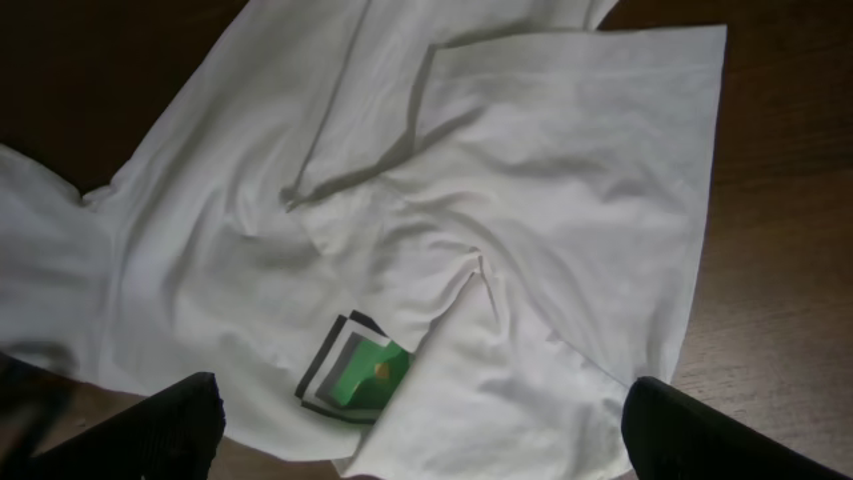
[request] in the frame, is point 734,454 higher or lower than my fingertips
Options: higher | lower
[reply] lower
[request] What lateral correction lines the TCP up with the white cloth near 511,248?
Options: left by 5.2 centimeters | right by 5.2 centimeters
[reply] right by 5.2 centimeters
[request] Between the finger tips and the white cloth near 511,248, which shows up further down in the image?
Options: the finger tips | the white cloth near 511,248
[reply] the finger tips
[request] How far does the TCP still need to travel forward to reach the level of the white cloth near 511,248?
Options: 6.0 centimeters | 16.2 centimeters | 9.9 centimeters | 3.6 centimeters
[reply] 16.2 centimeters
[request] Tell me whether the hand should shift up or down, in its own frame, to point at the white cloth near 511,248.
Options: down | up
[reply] down
